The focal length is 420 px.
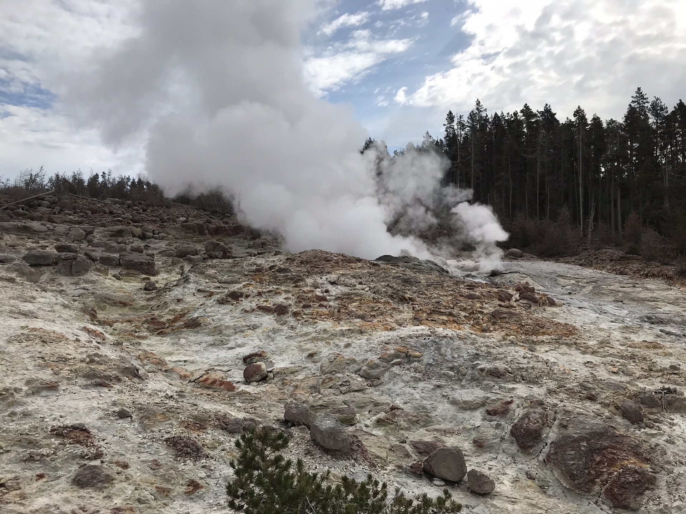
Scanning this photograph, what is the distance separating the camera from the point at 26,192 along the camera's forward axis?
2302 centimetres

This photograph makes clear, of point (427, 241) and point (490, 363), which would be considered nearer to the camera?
point (490, 363)

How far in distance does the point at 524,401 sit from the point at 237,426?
3301 mm

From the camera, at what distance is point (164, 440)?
3707mm

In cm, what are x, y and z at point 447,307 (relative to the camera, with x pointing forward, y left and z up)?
(906, -226, -109)

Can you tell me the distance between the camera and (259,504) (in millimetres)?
2482

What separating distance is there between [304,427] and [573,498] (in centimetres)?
255

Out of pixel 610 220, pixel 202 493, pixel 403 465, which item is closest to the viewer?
pixel 202 493

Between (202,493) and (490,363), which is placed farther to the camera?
(490,363)

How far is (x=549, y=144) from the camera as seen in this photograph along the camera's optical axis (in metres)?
33.9

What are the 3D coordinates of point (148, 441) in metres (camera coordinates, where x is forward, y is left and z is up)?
(3.67, 1.70, -1.62)

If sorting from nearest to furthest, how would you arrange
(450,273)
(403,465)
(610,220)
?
(403,465) → (450,273) → (610,220)

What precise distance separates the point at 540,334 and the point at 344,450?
5.03m

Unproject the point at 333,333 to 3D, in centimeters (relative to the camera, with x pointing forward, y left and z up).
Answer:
(757, 17, -139)

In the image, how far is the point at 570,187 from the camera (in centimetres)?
3447

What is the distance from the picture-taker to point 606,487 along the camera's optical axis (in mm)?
3625

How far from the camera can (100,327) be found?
7707 mm

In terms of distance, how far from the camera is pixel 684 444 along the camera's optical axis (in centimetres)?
401

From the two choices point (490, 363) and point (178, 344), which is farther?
point (178, 344)

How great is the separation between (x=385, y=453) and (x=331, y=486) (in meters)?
1.43

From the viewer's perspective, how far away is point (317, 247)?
1708cm

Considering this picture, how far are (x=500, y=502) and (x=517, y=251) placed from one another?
1926 cm

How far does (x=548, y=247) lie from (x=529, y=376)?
61.6 ft
